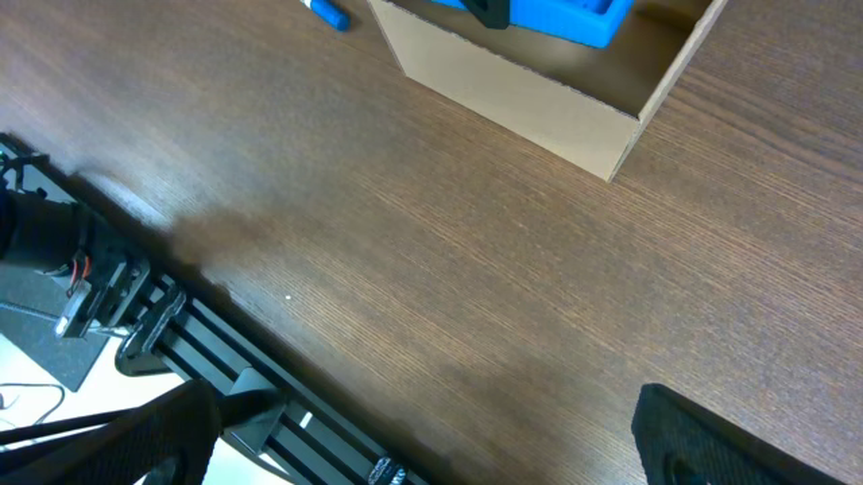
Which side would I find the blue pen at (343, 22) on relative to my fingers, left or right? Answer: left
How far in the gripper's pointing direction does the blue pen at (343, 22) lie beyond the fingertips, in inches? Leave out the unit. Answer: 14.4
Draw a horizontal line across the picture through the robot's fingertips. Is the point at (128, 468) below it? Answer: yes
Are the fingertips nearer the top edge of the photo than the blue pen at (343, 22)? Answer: no
